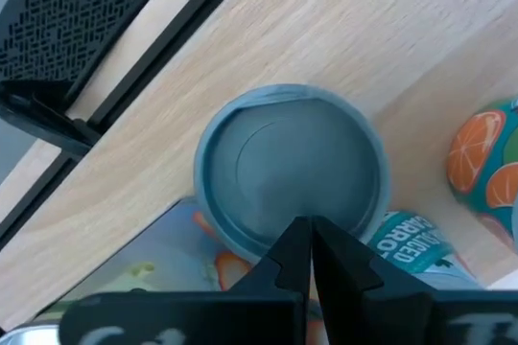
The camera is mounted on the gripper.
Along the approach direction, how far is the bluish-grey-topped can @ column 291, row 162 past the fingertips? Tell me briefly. 0.9 centimetres in the pointing direction.
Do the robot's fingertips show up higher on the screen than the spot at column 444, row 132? No.
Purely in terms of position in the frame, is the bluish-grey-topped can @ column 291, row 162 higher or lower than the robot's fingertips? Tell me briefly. The bluish-grey-topped can @ column 291, row 162 is higher in the frame.
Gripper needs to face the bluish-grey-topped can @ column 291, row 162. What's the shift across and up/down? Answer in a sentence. Shift it 0.6 centimetres left and 2.2 centimetres up.
